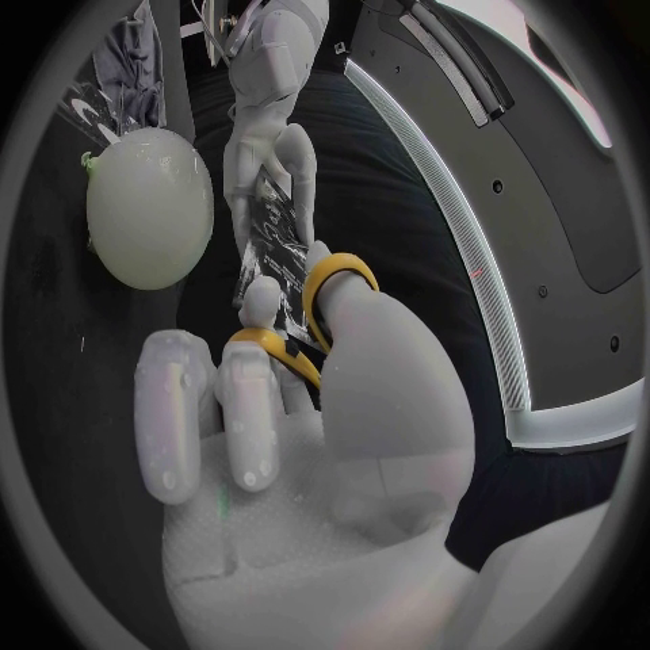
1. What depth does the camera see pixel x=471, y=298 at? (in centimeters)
107.4 cm
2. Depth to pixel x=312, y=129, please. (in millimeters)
1056 mm
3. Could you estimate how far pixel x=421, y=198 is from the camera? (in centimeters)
119.0 cm
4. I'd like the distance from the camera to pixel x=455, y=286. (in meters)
1.058 m
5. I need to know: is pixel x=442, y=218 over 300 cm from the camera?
no
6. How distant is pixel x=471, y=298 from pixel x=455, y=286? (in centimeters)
19.0 cm
